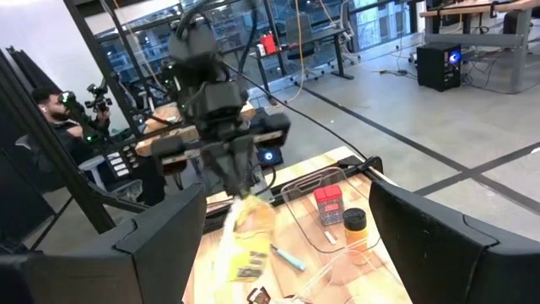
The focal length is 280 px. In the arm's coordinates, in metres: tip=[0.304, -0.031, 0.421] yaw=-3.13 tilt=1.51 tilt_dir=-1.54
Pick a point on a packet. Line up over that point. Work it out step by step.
Packet: at (245, 230)
Spot straight below the gripper: below the image
Error right in the image ≈ -0.077 m
Error up in the image ≈ 0.150 m
Image right, in the arm's axes = (cos(yaw), sin(yaw)) = (cos(-3.13), sin(-3.13)) = (-1.000, -0.012)
Image up, in the arm's axes = (-sin(yaw), cos(yaw)) = (0.012, -1.000)
Move = error right × image right + error up × image up = -0.077 × (-1.000, -0.012) + 0.150 × (0.012, -1.000) = (0.079, -0.149) m
Goal = tip + move = (0.304, -0.031) + (0.079, -0.149) = (0.383, -0.180) m
Length of the move = √(0.079² + (-0.149)²) = 0.169 m
Lined up already (within 0.02 m)? 0.169 ≥ 0.02, so no
